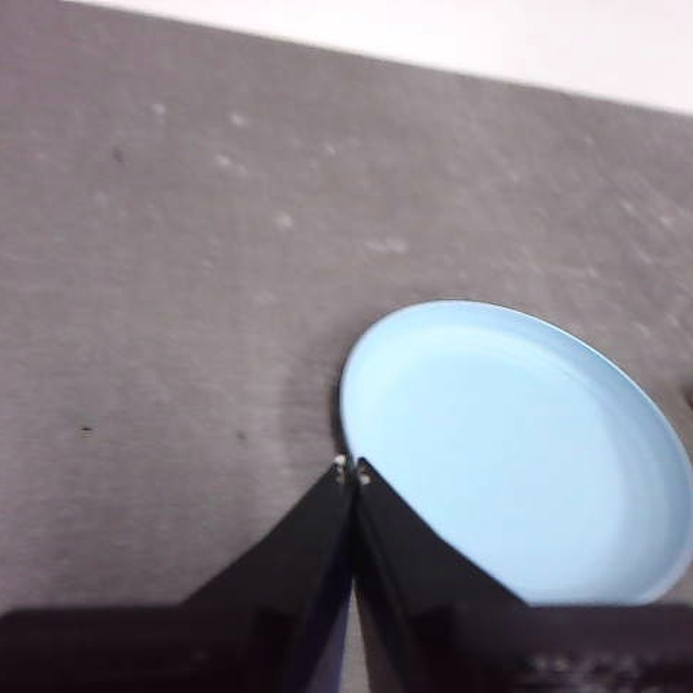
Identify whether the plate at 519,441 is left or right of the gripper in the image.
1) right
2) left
1) right
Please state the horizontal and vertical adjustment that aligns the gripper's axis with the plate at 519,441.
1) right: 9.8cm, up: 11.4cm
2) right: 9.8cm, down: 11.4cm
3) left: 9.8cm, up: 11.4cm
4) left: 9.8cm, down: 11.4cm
2) right: 9.8cm, down: 11.4cm
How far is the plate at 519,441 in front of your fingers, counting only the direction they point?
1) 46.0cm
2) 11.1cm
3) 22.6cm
3) 22.6cm
